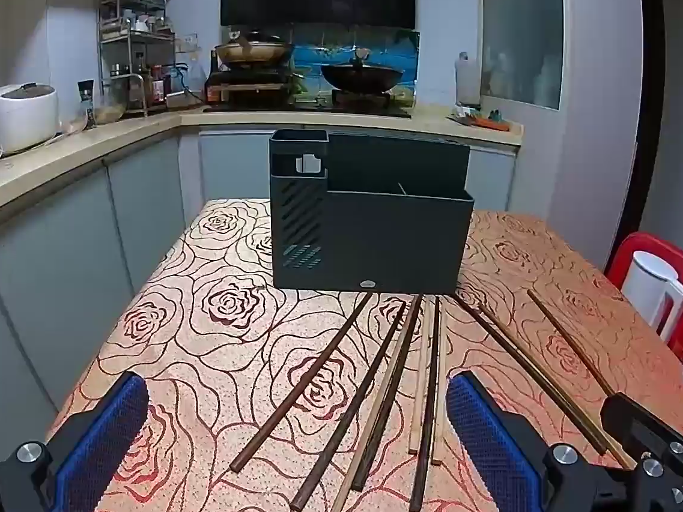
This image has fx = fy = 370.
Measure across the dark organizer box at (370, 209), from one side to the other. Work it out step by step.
Real size ≈ 16.7 cm
Edges: (367, 290), (373, 136)
Size in the image = √((373 − 367)² + (290 − 136)²) = 154 px
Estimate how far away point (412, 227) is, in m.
0.362
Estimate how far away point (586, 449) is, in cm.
20.0
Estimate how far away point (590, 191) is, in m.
0.829
